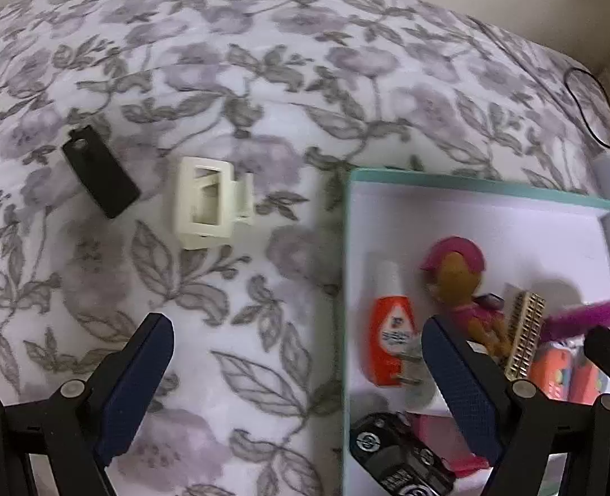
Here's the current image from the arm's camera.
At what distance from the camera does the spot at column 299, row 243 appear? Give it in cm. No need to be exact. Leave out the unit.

22

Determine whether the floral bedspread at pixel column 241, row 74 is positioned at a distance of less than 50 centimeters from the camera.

yes

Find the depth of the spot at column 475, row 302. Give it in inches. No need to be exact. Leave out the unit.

8

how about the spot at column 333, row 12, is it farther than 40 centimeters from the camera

no

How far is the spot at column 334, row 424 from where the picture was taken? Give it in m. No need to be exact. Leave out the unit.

0.19

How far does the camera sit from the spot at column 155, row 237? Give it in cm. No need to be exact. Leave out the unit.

21

